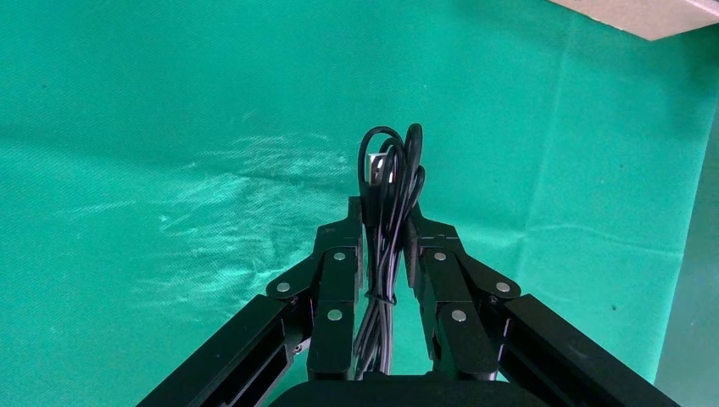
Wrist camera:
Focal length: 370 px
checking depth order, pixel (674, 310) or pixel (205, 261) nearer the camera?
pixel (205, 261)

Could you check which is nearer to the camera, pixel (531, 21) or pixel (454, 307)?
pixel (454, 307)

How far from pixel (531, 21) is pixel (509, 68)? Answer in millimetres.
35 mm

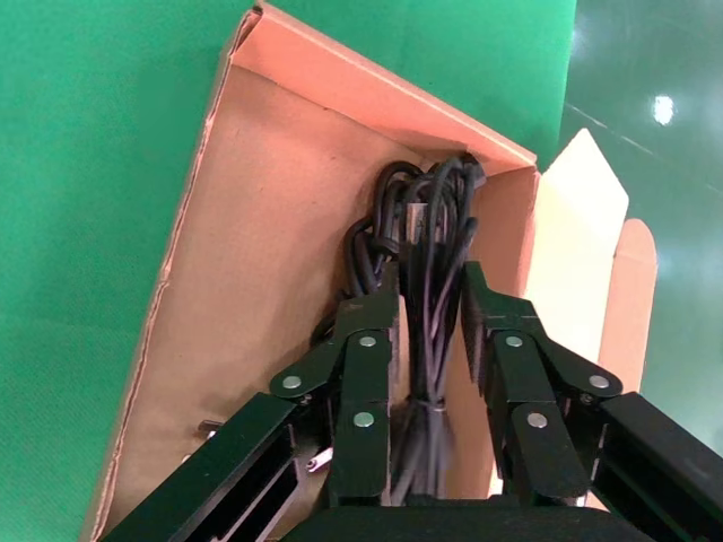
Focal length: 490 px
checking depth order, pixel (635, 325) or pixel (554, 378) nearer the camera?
pixel (554, 378)

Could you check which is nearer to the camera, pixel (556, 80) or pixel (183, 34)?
pixel (183, 34)

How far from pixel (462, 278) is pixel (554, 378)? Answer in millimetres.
49 mm

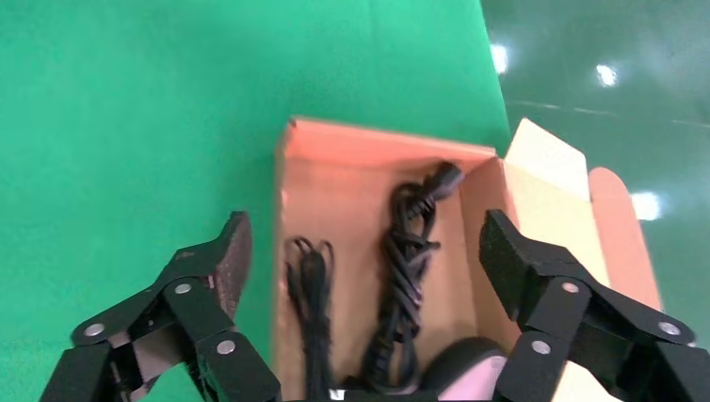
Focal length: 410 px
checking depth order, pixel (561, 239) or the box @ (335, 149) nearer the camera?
the box @ (335, 149)

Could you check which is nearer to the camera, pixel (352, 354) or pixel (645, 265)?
pixel (352, 354)

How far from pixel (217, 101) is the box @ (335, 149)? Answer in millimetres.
98 mm

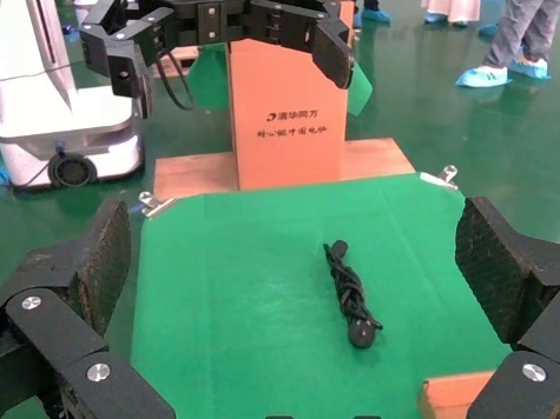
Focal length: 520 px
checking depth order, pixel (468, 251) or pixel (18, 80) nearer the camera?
pixel (468, 251)

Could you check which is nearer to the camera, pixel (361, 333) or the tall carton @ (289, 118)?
pixel (361, 333)

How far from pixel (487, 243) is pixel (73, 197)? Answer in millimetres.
2087 mm

